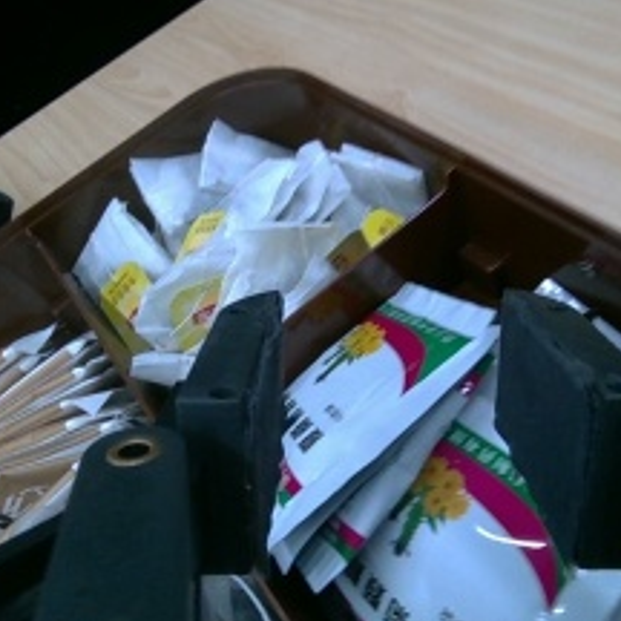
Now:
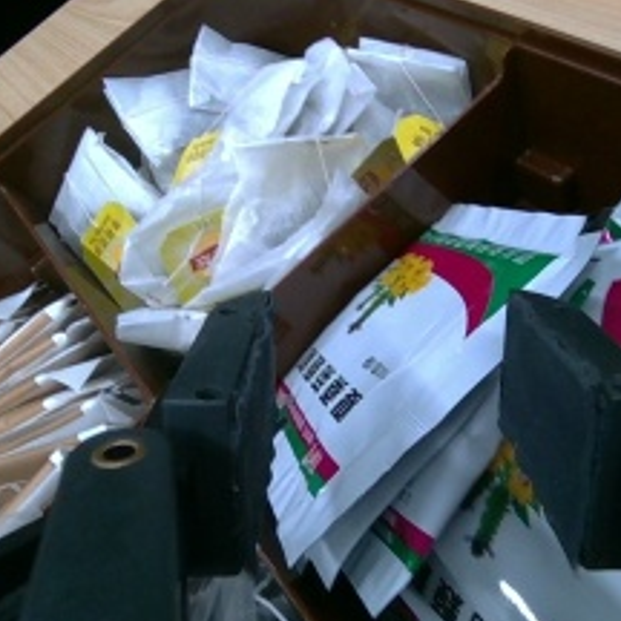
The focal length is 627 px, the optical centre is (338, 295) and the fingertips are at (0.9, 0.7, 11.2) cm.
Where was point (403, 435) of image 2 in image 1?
[351, 464]
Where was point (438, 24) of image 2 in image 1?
[402, 141]
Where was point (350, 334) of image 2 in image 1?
[316, 384]
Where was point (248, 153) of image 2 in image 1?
[246, 234]
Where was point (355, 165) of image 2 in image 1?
[329, 249]
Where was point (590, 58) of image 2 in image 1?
[508, 186]
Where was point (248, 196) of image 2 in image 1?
[243, 267]
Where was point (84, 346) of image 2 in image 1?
[100, 379]
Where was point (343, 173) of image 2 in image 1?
[319, 256]
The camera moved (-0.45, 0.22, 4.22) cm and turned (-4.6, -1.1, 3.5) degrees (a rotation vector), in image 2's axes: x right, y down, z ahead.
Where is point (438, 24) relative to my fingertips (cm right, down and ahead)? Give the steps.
Same point in image 1: (402, 141)
Lens distortion: small
Corrected for the turn = (402, 141) rotated by (4.6, 1.1, -3.5) degrees = (405, 82)
Disparity in y = 82 - 24 = 58 px
Pixels from centre = 82 - 295 = -213 px
Depth = (focal length * move down - pixels from centre * move ahead) / disparity = (627 * 0.22 - (-213) * 4.22) / 58 = (137.94 - (-898.86)) / 58 = 1036.8 / 58 = 17.9 cm
Right of the camera = (x - centre x) * depth / focal length = (438 - 338) * 17.9 / 627 = 2.9 cm
Down from the camera = (y - centre y) * depth / focal length = (24 - 295) * 17.9 / 627 = -7.7 cm
Offset = (right, down, depth) - fingertips = (2.9, -7.7, 17.9) - (0.9, 0.7, 11.2) = (2.0, -8.4, 6.7) cm
Would the fingertips close on that exact spot? no
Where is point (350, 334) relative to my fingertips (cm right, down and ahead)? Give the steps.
Same point in image 1: (316, 384)
Lens distortion: small
Corrected for the turn = (316, 384) rotated by (4.6, 1.1, -3.5) degrees = (332, 334)
Disparity in x = 332 - 350 = -18 px
Pixels from centre = 332 - 338 = -6 px
Depth = (focal length * move right - pixels from centre * move ahead) / disparity = (627 * (-0.45) - (-6) * 4.22) / (-18) = (-282.15 - (-25.32)) / (-18) = -256.83 / (-18) = 14.3 cm
Right of the camera = (x - centre x) * depth / focal length = (350 - 338) * 14.3 / 627 = 0.3 cm
Down from the camera = (y - centre y) * depth / focal length = (334 - 295) * 14.3 / 627 = 0.9 cm
Offset = (right, down, depth) - fingertips = (0.3, 0.9, 14.3) - (0.9, 0.7, 11.2) = (-0.6, 0.2, 3.1) cm
Would the fingertips close on that exact spot? no
